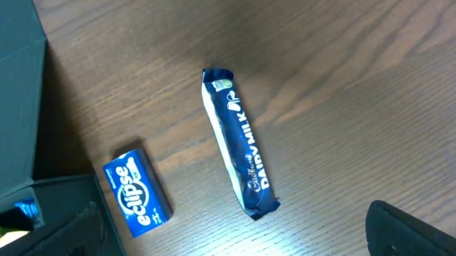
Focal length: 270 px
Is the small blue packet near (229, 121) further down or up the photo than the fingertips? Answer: up
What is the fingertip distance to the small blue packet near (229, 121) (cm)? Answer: 16.2 cm
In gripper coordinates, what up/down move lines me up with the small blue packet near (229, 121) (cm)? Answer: down: 3.1 cm
